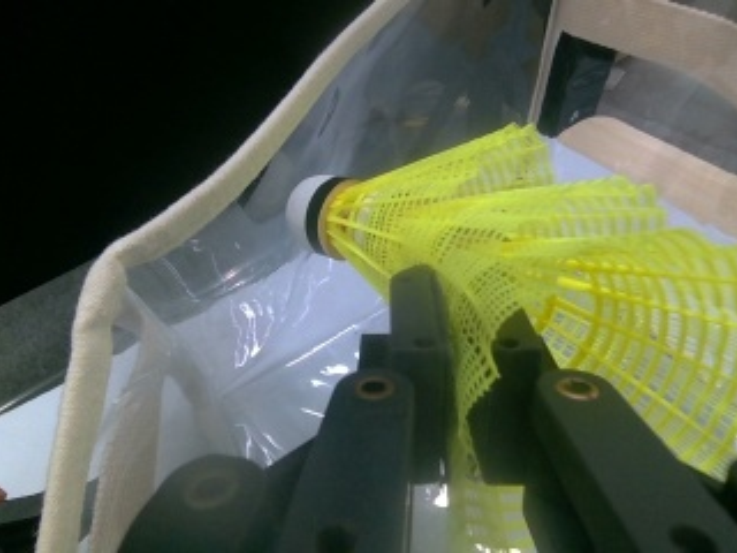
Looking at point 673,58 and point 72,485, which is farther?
point 673,58

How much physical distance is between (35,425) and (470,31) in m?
0.32

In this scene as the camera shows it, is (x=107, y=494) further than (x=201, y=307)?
No

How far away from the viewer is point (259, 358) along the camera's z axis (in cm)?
31.7

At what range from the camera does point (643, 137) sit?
1.461 ft

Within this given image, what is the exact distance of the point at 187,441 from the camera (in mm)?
279

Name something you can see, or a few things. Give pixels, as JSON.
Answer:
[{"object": "yellow shuttlecock", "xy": [558, 263]}]

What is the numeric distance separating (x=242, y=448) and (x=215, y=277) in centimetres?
13.7

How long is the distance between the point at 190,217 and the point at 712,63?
201mm

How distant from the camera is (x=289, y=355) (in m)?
0.32

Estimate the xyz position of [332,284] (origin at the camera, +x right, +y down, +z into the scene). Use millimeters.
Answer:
(-24, 6, 349)

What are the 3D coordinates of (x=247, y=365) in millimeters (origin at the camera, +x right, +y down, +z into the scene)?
(-74, 55, 315)

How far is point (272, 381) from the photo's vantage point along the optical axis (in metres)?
0.30

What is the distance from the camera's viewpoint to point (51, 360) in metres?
1.12

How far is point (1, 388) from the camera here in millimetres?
1087

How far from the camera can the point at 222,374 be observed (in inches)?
12.32

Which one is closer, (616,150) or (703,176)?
(703,176)

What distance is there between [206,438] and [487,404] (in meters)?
0.24
